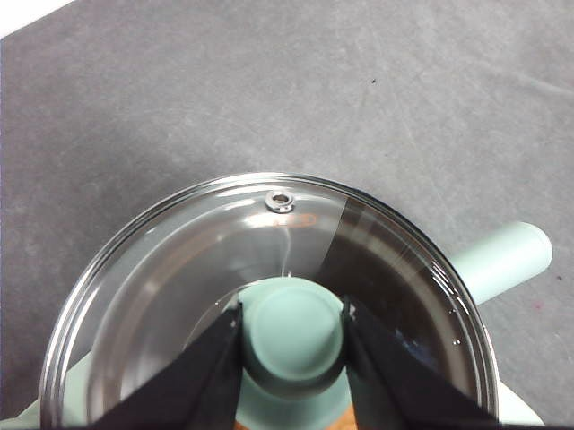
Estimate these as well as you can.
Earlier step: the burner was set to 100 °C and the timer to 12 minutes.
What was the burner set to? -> 100 °C
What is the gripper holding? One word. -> Knob
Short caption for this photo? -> Gripper on a glass lid's knob
Along the viewing direction, how far away is the lid at column 270, row 260? Report lengths in inches. -> 7.1
Distance of point column 536, row 351 from camera < 5.4 in? -> no
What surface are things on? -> They are on a plain grey surface.
